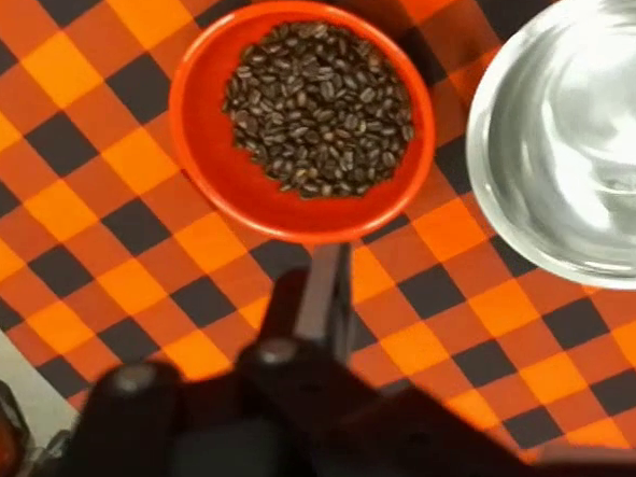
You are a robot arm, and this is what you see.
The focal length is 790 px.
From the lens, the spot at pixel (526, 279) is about 0.578m away.
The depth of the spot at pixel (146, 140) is 0.569m.
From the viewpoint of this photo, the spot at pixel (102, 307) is 0.665m away.
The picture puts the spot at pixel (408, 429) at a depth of 0.093m.
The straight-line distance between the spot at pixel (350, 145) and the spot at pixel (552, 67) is 0.135m.
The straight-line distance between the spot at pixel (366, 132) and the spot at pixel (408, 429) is 0.411m.
